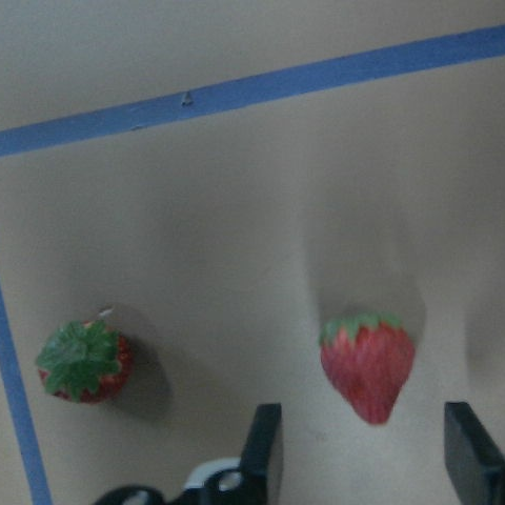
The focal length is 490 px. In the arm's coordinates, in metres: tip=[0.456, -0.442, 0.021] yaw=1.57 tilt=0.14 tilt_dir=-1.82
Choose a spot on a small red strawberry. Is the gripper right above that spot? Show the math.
Small red strawberry: at (367, 351)
Where the gripper would land: (364, 420)
Error right in the image ≈ 0.001 m
Error up in the image ≈ 0.024 m
Image right, in the arm's axes = (cos(yaw), sin(yaw)) = (cos(1.57), sin(1.57)) = (0.001, 1.000)
Image up, in the arm's axes = (-sin(yaw), cos(yaw)) = (-1.000, 0.001)
Move = error right × image right + error up × image up = 0.001 × (0.001, 1.000) + 0.024 × (-1.000, 0.001) = (-0.024, 0.001) m
Goal = tip + move = (0.456, -0.442) + (-0.024, 0.001) = (0.432, -0.441) m
Distance to move = √((-0.024)² + 0.001²) = 0.024 m
Lined up (within 0.02 m)? 0.024 ≥ 0.02, so no
